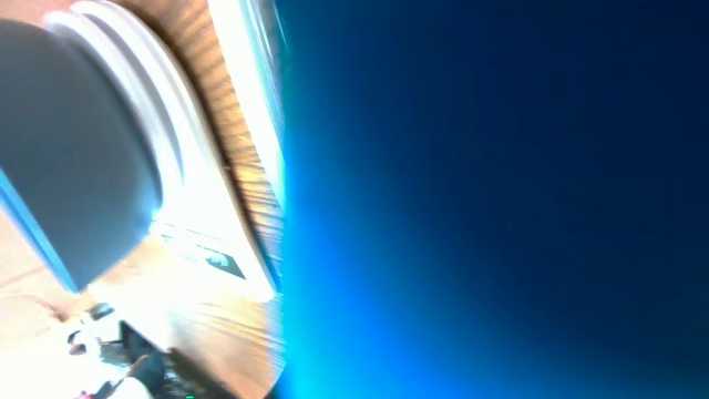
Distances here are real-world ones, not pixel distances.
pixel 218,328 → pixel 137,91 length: 314 mm
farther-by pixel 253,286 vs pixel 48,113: 100 mm
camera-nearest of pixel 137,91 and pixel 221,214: pixel 137,91
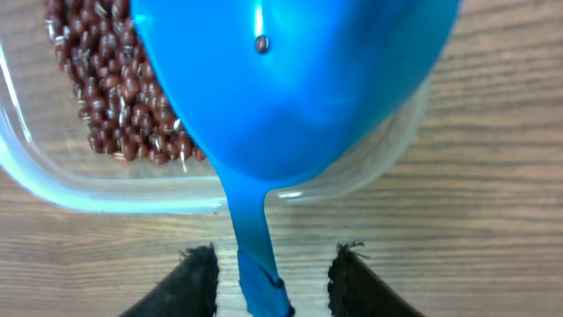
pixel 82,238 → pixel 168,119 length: 141 mm
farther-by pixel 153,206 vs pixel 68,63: 62 mm
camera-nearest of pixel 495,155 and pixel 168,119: pixel 168,119
